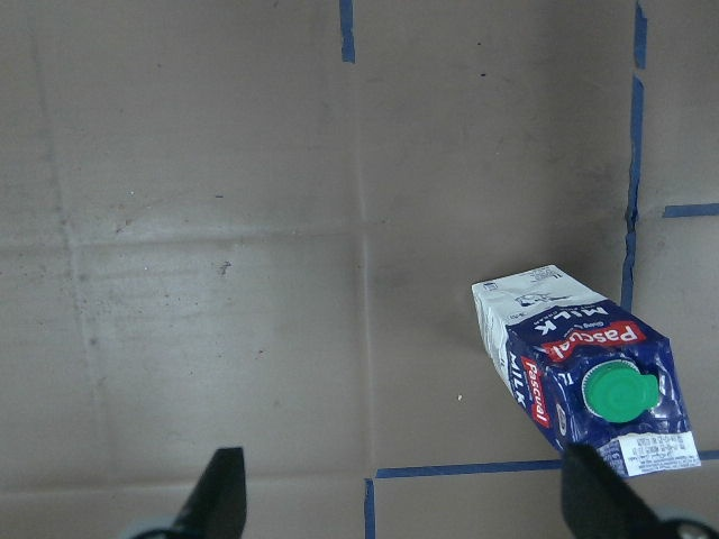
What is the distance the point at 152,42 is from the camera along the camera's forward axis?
0.419 metres

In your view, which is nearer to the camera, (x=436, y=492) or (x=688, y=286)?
(x=688, y=286)

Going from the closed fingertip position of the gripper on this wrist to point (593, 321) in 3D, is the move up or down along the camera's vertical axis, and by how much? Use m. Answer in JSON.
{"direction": "up", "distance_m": 0.026}

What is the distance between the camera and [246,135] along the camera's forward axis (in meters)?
0.435

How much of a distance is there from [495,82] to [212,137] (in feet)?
0.781

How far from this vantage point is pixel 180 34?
41.8cm

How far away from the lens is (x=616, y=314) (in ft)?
1.052

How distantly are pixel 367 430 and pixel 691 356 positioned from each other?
307 mm

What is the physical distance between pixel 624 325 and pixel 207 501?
0.887 feet

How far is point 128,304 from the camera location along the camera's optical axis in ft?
1.518

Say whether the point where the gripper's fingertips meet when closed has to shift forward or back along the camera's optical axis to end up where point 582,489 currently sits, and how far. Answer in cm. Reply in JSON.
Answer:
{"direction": "back", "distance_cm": 2.9}

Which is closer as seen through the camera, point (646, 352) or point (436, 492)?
point (646, 352)

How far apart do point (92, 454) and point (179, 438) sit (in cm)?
8.5

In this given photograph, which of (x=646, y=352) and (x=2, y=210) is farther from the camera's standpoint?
(x=2, y=210)

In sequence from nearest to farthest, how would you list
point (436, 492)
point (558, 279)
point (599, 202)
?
point (558, 279) < point (599, 202) < point (436, 492)

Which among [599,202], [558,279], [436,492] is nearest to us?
[558,279]

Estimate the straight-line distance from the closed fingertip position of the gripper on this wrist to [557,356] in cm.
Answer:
17.0

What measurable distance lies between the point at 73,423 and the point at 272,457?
18.7cm

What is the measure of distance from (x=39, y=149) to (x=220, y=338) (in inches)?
8.59

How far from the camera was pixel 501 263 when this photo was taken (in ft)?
1.509

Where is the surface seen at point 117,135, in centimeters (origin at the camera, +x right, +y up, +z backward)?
(-20.3, 11.1, -43.3)

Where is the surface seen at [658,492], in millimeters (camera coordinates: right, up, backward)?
(291, -219, -510)

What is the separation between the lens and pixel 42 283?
458 mm

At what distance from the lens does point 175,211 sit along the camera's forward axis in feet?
1.465

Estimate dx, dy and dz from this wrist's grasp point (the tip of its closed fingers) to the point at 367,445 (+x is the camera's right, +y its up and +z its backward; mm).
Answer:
(-6, -108, -333)

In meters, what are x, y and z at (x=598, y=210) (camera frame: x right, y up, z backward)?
(0.204, 0.051, -0.452)

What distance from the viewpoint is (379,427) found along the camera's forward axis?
490 millimetres
